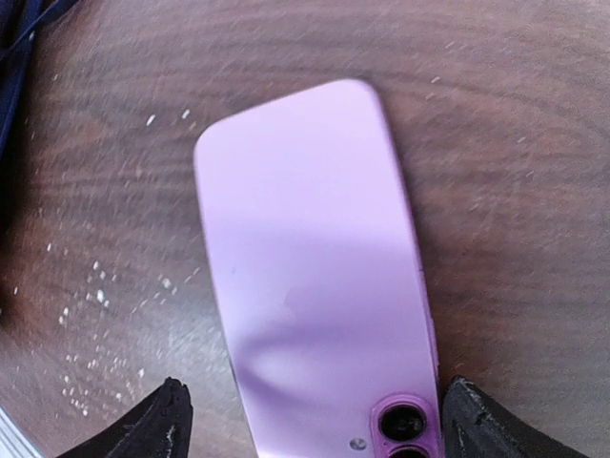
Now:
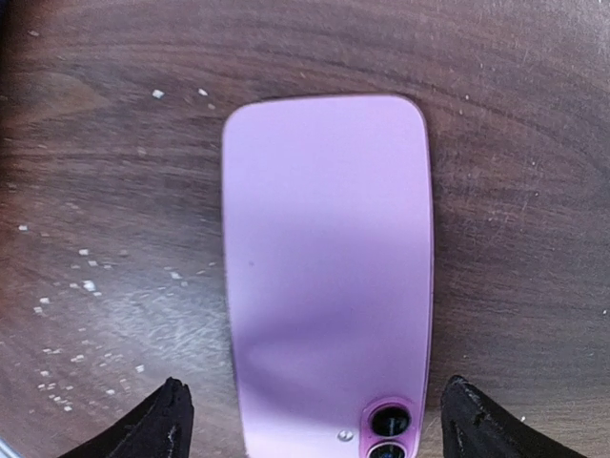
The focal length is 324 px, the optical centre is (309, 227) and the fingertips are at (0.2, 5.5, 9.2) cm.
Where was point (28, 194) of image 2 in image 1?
[53, 217]
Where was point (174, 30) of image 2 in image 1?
[163, 62]
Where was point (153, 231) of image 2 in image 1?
[149, 243]
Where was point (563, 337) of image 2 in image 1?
[582, 340]
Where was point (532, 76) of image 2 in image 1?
[509, 46]
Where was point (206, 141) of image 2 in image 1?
[189, 158]
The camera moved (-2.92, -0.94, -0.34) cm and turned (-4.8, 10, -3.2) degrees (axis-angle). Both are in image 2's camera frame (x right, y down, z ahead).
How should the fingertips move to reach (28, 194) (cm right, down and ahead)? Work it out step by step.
Same point in image 1: (53, 217)
Lens distortion: significant, but it mostly cancels in the depth
Without the rotation = (53, 217) rotated by (4.8, -10, 3.2) degrees = (-56, 167)
Parallax in x = -56 - 28 = -84 px
Pixels from centre = -56 - 309 = -365 px
Depth = (focal length * move right - pixels from centre * move ahead) / parallax = (324 * (-2.92) - (-365) * (-0.34)) / (-84) = (-946.08 - 124.1) / (-84) = -1070.18 / (-84) = 12.7 cm
Right of the camera ≈ -15.1 cm
Down from the camera ≈ -1.8 cm
From the fingertips = (right, down, depth) - fingertips = (-15.1, -1.8, 12.7) - (0.2, 5.5, 9.2) = (-15.3, -7.3, 3.5) cm
Between the fingers? no
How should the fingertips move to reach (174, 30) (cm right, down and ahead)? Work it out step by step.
Same point in image 1: (163, 62)
Lens distortion: significant, but it mostly cancels in the depth
Without the rotation = (163, 62) rotated by (4.8, -10, 3.2) degrees = (90, -5)
Parallax in x = 90 - 174 = -84 px
Pixels from centre = 90 - 309 = -219 px
Depth = (focal length * move right - pixels from centre * move ahead) / parallax = (324 * (-2.92) - (-219) * (-0.34)) / (-84) = (-946.08 - 74.46) / (-84) = -1020.54 / (-84) = 12.1 cm
Right of the camera ≈ -6.2 cm
Down from the camera ≈ -9.1 cm
From the fingertips = (right, down, depth) - fingertips = (-6.2, -9.1, 12.1) - (0.2, 5.5, 9.2) = (-6.4, -14.6, 2.9) cm
Between the fingers? no
